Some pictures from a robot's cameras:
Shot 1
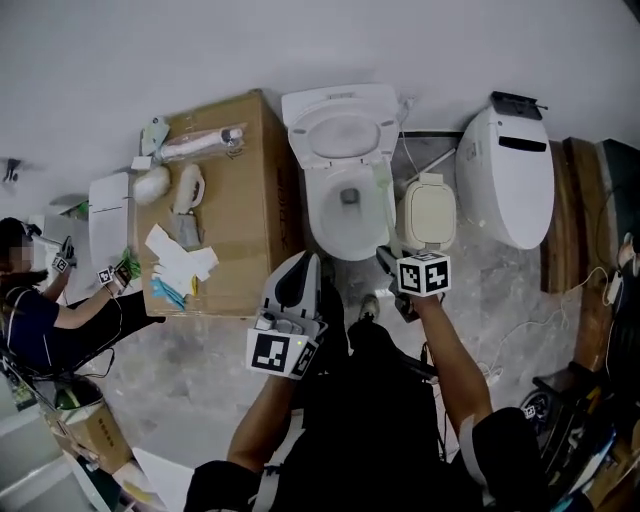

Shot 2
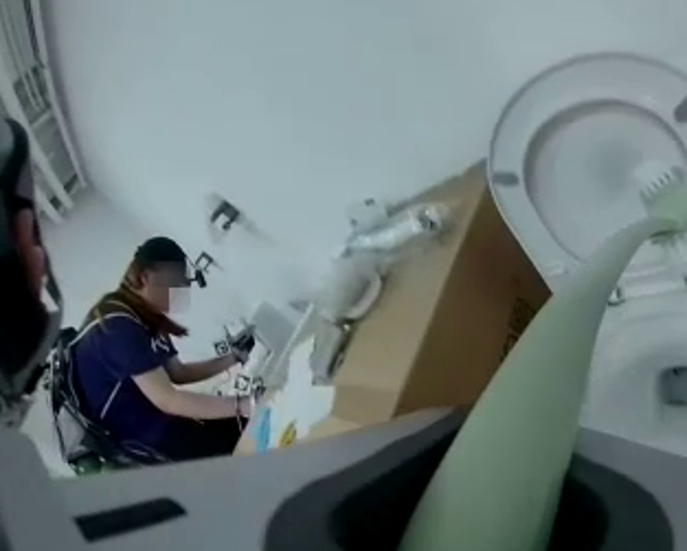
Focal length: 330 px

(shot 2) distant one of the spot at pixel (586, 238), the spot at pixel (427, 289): the spot at pixel (427, 289)
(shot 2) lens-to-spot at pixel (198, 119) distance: 1235 millimetres
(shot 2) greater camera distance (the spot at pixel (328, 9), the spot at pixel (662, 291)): the spot at pixel (328, 9)
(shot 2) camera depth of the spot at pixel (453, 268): 559 millimetres
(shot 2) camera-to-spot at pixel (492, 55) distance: 493 millimetres
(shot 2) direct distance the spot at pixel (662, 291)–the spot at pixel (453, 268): 382 millimetres
